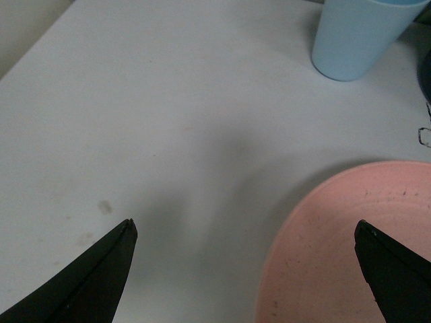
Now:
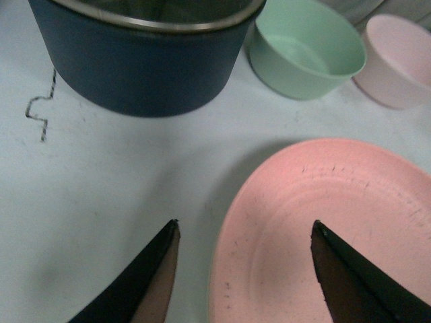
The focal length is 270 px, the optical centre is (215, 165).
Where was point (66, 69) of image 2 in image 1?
out of view
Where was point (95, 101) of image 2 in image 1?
out of view
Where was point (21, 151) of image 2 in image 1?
out of view
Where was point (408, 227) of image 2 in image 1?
out of view
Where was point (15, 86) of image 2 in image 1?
[406, 115]
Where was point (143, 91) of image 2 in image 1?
out of view
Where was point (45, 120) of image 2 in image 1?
out of view
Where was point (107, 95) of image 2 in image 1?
out of view
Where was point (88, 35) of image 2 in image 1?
out of view
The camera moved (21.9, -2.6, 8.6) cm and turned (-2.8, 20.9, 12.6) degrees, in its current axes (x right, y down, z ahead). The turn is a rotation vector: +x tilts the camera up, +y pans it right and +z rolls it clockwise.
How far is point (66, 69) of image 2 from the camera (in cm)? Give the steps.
Same point in image 1: out of view, so can't triangulate
Depth by eye ≈ 19.3 cm
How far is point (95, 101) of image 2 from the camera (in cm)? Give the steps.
Same point in image 1: out of view, so can't triangulate
Depth by eye ≈ 20.8 cm
